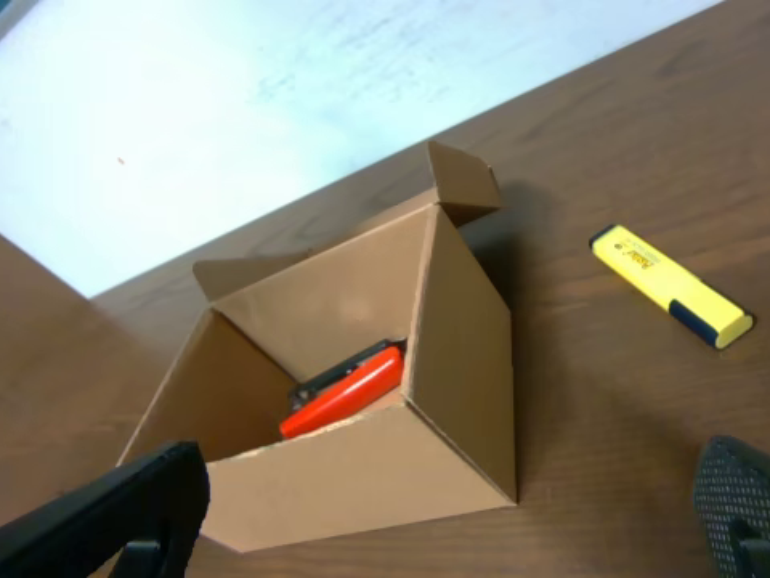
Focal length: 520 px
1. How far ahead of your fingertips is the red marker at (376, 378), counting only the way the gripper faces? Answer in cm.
21.8 centimetres
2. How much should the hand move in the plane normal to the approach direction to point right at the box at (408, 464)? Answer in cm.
Left 1.7 centimetres and down 9.7 centimetres
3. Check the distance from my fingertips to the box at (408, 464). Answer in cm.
14.4 centimetres
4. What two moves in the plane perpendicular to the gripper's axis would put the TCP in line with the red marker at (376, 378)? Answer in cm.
Left 4.7 centimetres and down 12.8 centimetres
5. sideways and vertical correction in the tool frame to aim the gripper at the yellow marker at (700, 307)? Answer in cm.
Right 12.6 centimetres and down 4.5 centimetres
